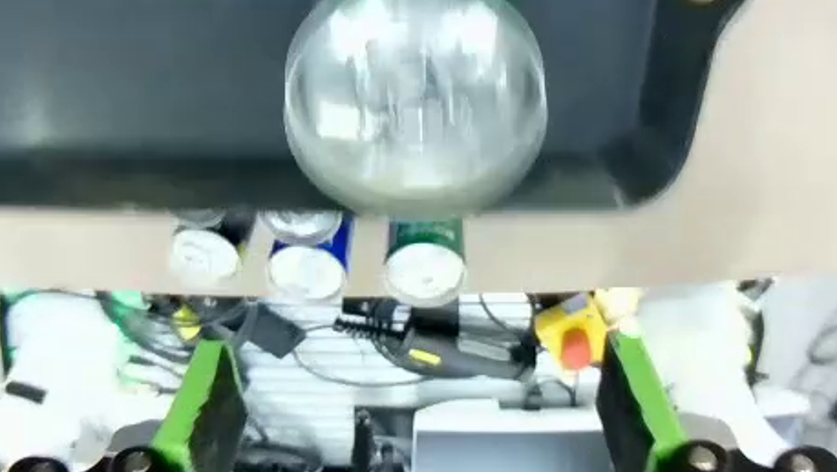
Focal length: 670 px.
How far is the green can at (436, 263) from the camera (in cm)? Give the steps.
True size ≈ 4.8 cm
Edges: (386, 263), (465, 263)
Size in the image = 465 − 386 = 79 px
Distance from the camera = focal length × true size ÷ size in the image = 670 × 4.8 ÷ 79 = 40.7 cm
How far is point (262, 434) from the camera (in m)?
0.934
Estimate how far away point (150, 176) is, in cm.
39.7
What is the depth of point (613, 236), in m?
0.576
